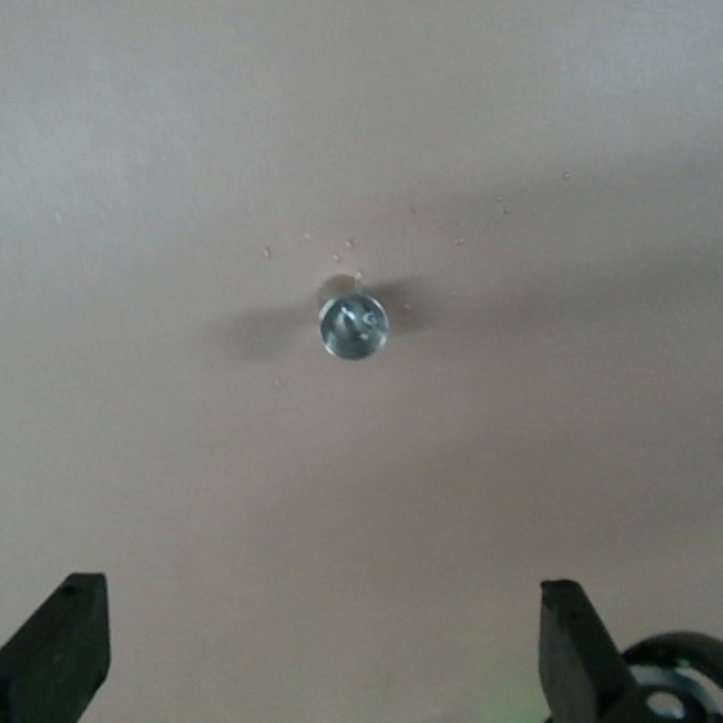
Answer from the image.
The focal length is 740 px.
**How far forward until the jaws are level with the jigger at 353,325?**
around 0.353 m

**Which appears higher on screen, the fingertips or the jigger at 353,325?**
the jigger at 353,325

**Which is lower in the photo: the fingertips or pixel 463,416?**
the fingertips

